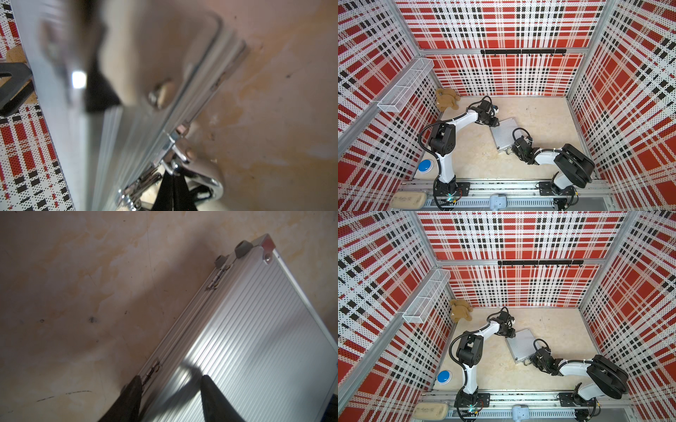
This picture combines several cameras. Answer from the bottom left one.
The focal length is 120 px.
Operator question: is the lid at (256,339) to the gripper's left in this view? No
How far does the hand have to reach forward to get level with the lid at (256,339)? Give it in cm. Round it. 2
